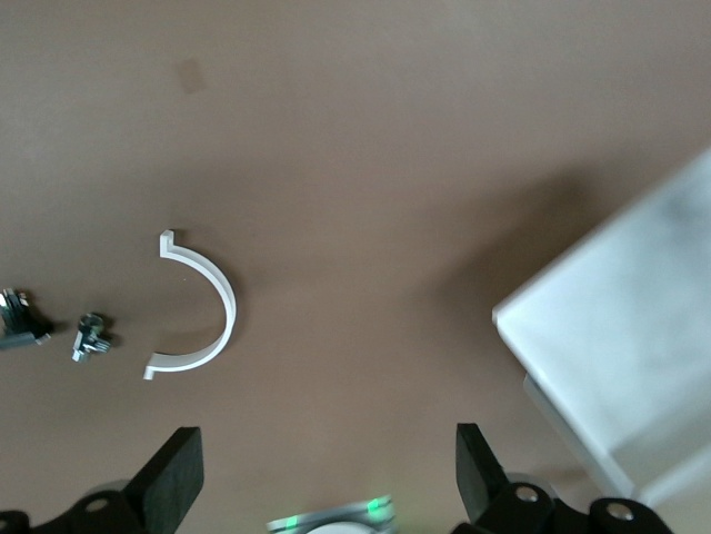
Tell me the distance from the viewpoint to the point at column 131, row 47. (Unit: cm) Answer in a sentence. The distance between the camera and the point at column 131, row 47 comes out to 41.4 cm.
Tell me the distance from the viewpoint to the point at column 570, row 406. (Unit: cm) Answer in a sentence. The point at column 570, row 406 has a depth from the camera of 44.5 cm.
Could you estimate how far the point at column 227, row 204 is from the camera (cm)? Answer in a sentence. In camera coordinates, the point at column 227, row 204 has a depth of 48.1 cm.
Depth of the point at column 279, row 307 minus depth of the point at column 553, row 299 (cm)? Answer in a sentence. Taking the point at column 553, row 299 as the reference, the point at column 279, row 307 is farther away by 12.5 cm.
